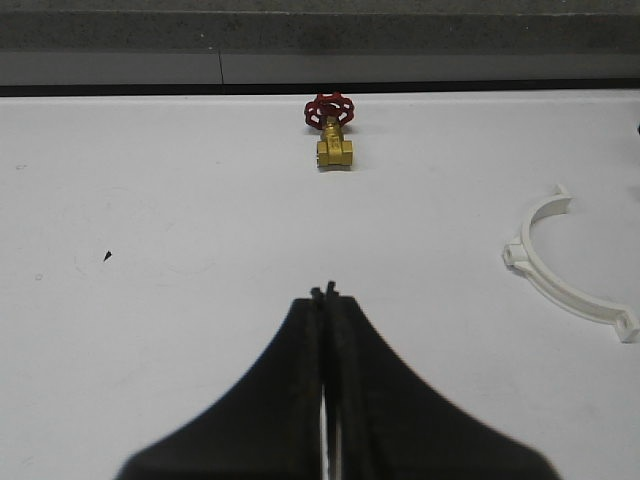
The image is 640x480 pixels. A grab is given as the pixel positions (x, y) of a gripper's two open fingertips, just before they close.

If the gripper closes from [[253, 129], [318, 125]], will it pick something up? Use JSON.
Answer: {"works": false, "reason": "finger_hits_object"}

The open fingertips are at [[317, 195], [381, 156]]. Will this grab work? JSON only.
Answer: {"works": false, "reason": "slips"}

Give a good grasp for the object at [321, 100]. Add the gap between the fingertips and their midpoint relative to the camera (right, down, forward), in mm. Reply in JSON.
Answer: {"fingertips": [[310, 138], [350, 133]], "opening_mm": 42, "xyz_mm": [10, -83, 499]}

